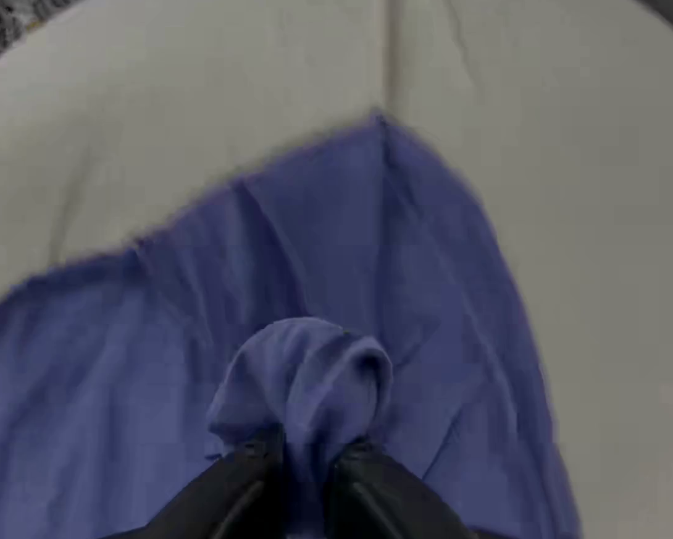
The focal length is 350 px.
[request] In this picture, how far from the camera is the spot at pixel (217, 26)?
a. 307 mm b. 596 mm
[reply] a.
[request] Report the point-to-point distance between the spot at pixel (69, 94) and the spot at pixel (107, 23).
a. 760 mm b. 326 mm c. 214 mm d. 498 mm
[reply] c.
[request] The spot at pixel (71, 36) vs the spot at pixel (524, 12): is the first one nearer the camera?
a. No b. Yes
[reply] a.
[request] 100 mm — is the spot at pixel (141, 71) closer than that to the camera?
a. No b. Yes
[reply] a.
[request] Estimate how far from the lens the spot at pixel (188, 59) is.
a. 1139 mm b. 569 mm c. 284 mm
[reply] c.
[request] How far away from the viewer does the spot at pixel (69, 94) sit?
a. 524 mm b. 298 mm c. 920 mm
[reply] b.
